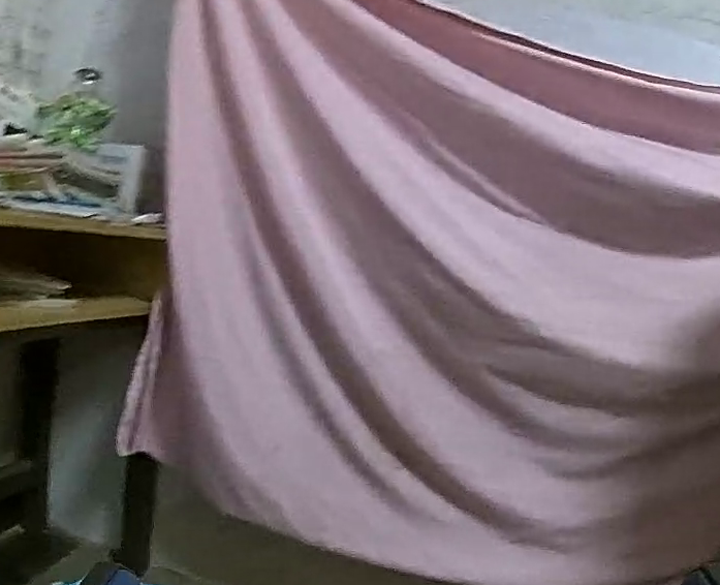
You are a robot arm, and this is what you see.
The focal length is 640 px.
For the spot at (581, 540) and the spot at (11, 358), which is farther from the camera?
The spot at (11, 358)

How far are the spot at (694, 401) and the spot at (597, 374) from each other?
18.6 cm

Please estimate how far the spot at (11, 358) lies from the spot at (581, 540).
118.3 cm

